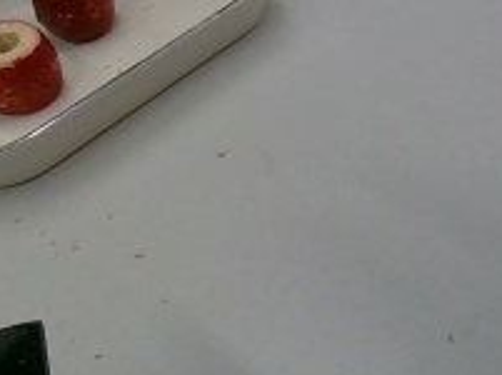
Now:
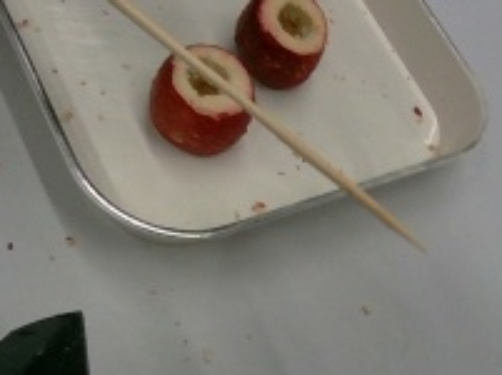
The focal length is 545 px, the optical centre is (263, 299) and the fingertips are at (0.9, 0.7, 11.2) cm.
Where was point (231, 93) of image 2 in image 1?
[20, 43]
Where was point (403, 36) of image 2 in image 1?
out of view
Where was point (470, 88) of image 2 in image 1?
out of view
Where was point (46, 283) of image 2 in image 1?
out of view
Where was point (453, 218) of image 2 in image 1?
[294, 52]
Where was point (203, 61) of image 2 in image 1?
out of view
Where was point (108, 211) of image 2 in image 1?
out of view
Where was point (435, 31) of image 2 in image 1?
out of view
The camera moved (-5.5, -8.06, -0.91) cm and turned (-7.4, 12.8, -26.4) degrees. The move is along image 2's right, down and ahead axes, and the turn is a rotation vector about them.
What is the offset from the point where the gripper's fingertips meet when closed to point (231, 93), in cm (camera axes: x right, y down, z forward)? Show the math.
Match in image 1: (20, 43)
Lens distortion: small
Without the rotation = (20, 43) rotated by (7.4, -12.8, 26.4) degrees = (25, -216)
Disparity in y = -216 - 93 = -309 px
Pixels from centre = -216 - 299 = -515 px
Depth = (focal length * move down - pixels from centre * move ahead) / disparity = (545 * (-8.06) - (-515) * (-0.91)) / (-309) = (-4392.7 - 468.65) / (-309) = -4861.35 / (-309) = 15.7 cm
Right of the camera = (x - centre x) * depth / focal length = (231 - 263) * 15.7 / 545 = -0.9 cm
Down from the camera = (y - centre y) * depth / focal length = (93 - 299) * 15.7 / 545 = -5.9 cm
From the fingertips = (right, down, depth) - fingertips = (-0.9, -5.9, 15.7) - (0.9, 0.7, 11.2) = (-1.8, -6.6, 4.5) cm
Between the fingers? no
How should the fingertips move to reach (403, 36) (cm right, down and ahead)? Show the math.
Match in image 1: out of view, so can't triangulate
Depth by eye ≈ 21.3 cm
Right of the camera = (x - centre x) * depth / focal length = (403 - 263) * 21.3 / 545 = 5.5 cm
Down from the camera = (y - centre y) * depth / focal length = (36 - 299) * 21.3 / 545 = -10.3 cm
From the fingertips = (right, down, depth) - fingertips = (5.5, -10.3, 21.3) - (0.9, 0.7, 11.2) = (4.6, -11.0, 10.1) cm
Between the fingers? no
